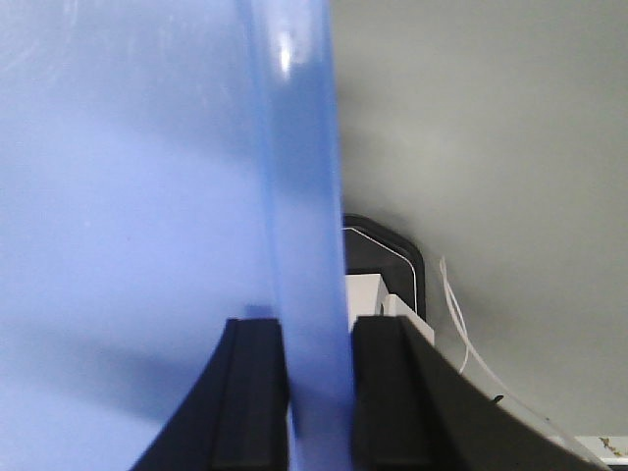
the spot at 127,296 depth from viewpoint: 14 centimetres.
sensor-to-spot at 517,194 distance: 90 centimetres.
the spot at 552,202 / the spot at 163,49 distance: 92 centimetres.
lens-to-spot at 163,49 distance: 13 centimetres.
